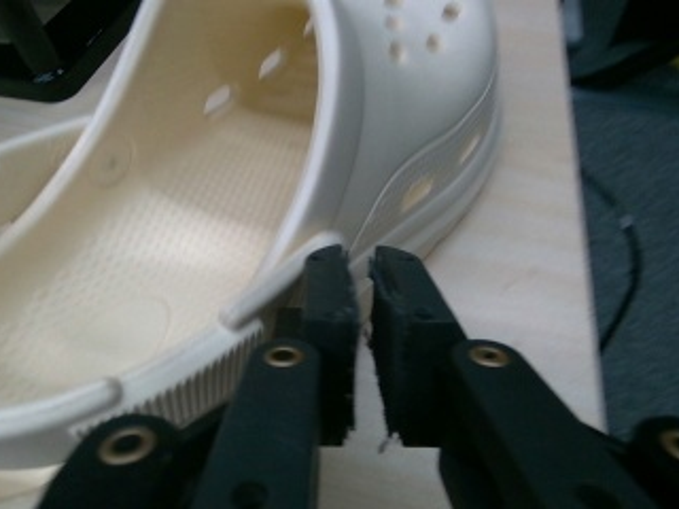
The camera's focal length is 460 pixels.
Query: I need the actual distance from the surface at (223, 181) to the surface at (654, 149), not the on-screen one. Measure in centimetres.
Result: 108.8 cm.
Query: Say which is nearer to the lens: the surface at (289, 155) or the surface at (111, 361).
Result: The surface at (111, 361).
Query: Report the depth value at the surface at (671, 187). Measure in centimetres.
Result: 93.9 cm.
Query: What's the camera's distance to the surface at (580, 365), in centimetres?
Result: 15.6 cm.
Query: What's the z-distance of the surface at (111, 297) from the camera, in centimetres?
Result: 17.0 cm.
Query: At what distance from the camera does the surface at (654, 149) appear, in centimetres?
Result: 99.8 cm.
